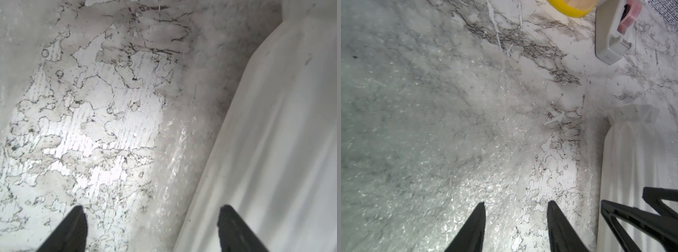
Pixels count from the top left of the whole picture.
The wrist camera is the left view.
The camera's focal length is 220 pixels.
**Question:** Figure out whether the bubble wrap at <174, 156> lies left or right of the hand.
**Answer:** right

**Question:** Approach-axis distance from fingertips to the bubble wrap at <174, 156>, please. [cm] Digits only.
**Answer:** 8.1

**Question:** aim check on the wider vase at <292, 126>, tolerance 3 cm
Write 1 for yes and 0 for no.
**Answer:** 0

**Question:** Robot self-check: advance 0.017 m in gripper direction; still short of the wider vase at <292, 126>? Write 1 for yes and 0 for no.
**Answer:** 1

